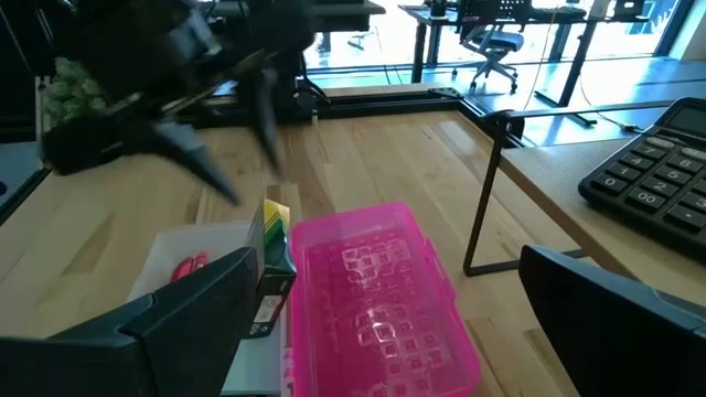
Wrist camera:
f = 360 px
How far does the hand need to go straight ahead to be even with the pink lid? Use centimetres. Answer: ~14.7 centimetres.
